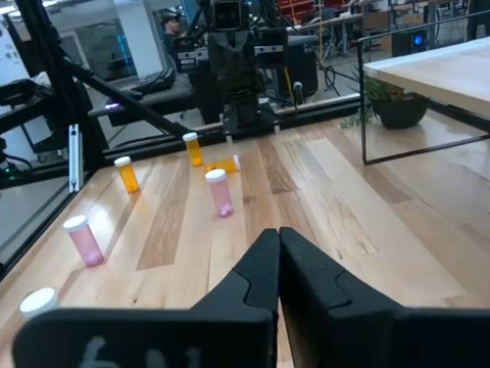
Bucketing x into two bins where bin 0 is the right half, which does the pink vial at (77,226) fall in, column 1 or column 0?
column 1
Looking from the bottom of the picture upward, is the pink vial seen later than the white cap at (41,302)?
yes
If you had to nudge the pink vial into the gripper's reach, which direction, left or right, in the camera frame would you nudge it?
right
